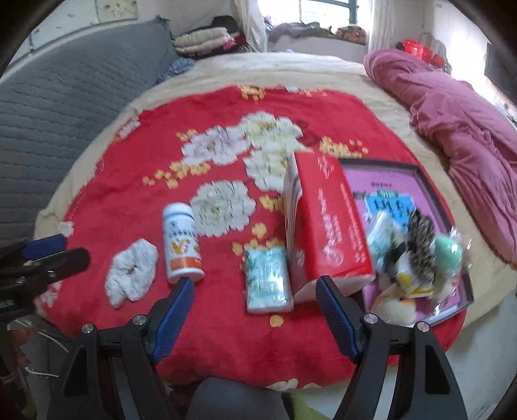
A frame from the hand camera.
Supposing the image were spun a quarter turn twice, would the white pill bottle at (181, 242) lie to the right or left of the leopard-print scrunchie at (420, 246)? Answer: Right
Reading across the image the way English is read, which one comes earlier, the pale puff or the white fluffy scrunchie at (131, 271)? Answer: The white fluffy scrunchie
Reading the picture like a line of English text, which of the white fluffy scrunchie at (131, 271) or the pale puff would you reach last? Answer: The pale puff
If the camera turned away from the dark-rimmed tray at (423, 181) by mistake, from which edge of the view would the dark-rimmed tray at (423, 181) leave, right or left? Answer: Right
